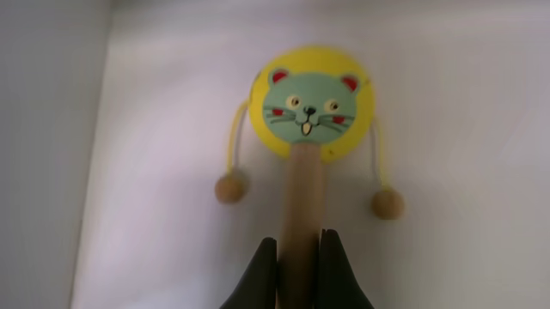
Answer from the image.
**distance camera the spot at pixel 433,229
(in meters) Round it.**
0.11 m or so.

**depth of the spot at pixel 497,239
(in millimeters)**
The spot at pixel 497,239 sits about 110 mm away.

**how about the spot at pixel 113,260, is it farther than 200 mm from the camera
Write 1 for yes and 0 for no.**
0

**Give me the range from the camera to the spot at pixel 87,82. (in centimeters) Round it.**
I'd estimate 14 cm.

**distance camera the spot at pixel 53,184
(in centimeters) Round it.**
12 cm or so.

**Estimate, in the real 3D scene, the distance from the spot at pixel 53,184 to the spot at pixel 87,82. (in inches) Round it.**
I'd say 2 in.

